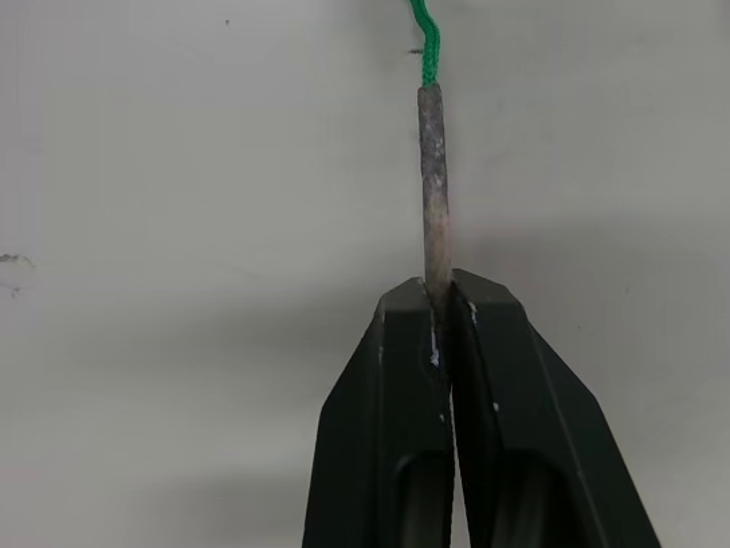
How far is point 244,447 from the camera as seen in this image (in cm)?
10.3

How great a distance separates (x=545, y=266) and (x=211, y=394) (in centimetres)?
7.0

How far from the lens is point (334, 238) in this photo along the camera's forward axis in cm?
10.5

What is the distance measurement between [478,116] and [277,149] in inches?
1.65

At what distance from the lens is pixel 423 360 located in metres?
0.069

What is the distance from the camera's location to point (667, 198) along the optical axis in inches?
4.00

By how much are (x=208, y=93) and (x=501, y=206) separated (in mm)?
66

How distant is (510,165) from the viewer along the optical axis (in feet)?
0.339

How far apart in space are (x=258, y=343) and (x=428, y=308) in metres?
0.040

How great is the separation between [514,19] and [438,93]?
0.97 inches

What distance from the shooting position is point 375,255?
103mm

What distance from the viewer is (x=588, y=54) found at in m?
0.106

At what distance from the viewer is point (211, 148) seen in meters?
0.110

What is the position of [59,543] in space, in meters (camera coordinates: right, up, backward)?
(-0.058, -0.052, -0.104)

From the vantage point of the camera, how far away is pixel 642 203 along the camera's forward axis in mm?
102

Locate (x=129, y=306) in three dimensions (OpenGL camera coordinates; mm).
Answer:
(-48, -7, -108)

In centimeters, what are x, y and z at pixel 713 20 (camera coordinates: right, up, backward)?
(7.4, 5.4, -10.5)

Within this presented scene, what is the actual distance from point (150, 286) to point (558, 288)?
0.081 metres
